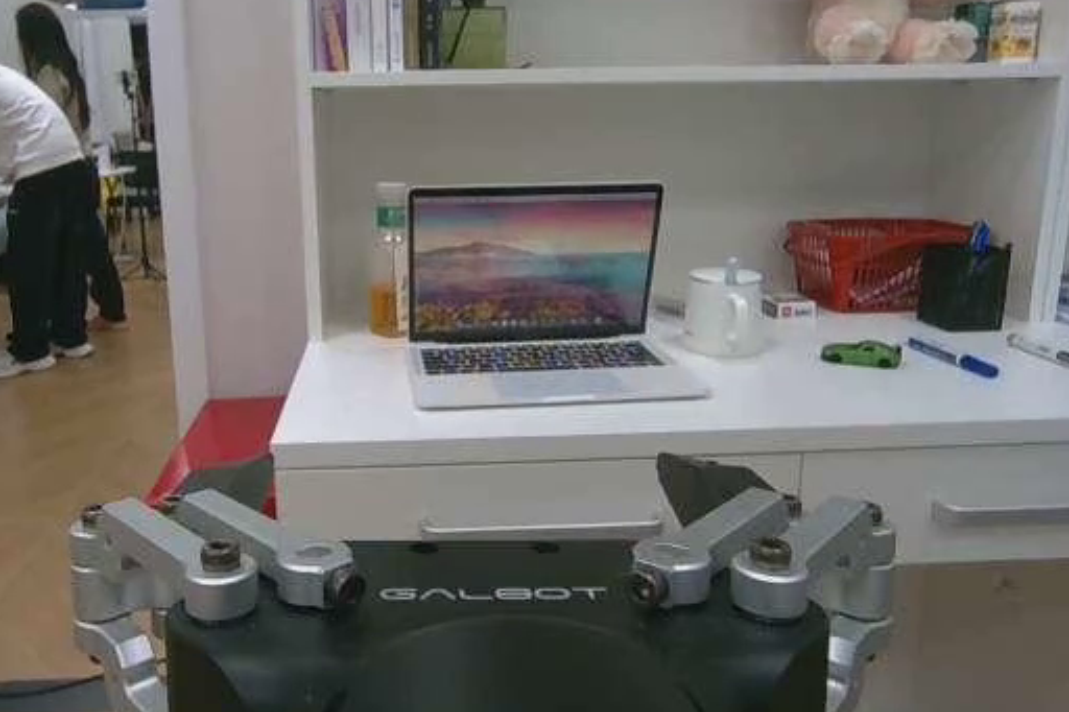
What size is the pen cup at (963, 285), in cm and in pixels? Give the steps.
Real span ≈ 11.3 cm
Opposite edges: (961, 331), (965, 246)
Span in pixels = sqrt((965 - 961)^2 + (331 - 246)^2) = 85 px
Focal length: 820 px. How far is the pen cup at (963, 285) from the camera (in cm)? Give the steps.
Distance = focal length * real span / span in pixels = 820 * 11.3 / 85 = 109.0 cm
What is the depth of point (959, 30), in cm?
105.0
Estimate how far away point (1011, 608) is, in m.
1.191
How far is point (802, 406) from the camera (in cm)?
82.6
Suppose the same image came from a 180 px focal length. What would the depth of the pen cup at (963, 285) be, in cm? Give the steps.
Distance = focal length * real span / span in pixels = 180 * 11.3 / 85 = 23.9 cm
